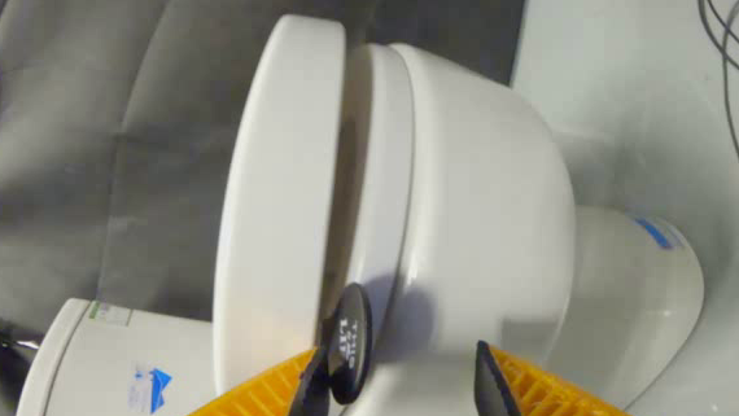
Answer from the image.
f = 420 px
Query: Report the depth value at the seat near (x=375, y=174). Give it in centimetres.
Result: Roughly 16.5 cm
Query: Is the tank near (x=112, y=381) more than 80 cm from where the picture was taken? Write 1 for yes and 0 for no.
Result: 0
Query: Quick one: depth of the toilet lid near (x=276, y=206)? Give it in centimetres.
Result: Roughly 15.0 cm
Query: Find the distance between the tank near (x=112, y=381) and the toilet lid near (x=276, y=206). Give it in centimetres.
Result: Roughly 42.5 cm
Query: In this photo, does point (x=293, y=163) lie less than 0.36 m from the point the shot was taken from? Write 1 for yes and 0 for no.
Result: 1
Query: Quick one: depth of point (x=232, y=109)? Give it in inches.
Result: Roughly 25.2 in
